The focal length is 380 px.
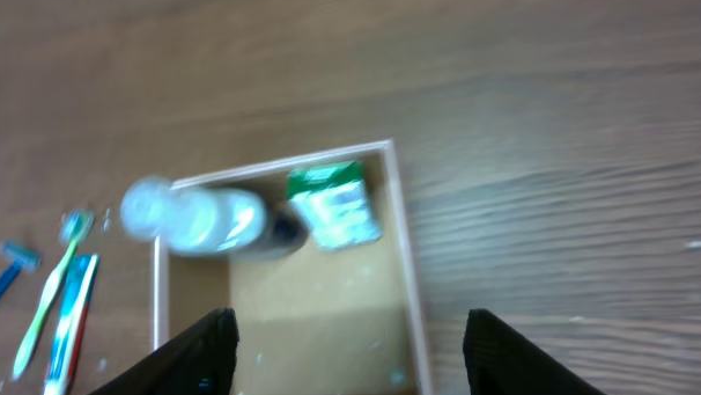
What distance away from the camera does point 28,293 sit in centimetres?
42.4

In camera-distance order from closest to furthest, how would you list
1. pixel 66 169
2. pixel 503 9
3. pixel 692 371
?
pixel 692 371
pixel 503 9
pixel 66 169

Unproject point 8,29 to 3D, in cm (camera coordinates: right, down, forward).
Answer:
(-49.8, -24.5, 53.1)

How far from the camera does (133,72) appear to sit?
1.514 ft

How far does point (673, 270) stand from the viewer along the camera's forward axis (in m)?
0.292

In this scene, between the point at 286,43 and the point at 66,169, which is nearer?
the point at 286,43

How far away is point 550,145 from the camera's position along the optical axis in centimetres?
33.1

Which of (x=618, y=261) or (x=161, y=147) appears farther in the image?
(x=161, y=147)

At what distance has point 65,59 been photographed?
0.494 meters

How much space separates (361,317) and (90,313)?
0.984 ft

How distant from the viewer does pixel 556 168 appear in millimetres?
326

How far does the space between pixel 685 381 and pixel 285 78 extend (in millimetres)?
431

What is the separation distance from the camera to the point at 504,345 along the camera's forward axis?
72mm

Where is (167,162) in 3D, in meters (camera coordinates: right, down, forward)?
(-0.208, -0.039, 0.421)

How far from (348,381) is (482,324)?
0.919 ft

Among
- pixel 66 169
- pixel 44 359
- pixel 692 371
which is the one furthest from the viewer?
pixel 66 169

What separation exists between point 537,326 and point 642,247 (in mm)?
103

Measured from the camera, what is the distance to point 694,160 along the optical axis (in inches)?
11.96

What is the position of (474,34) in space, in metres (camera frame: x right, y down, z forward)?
(0.122, -0.161, 0.368)

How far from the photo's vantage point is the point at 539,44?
351 millimetres

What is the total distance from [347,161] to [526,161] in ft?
0.552

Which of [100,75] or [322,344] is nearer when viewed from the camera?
[322,344]

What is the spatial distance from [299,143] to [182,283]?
0.571 feet
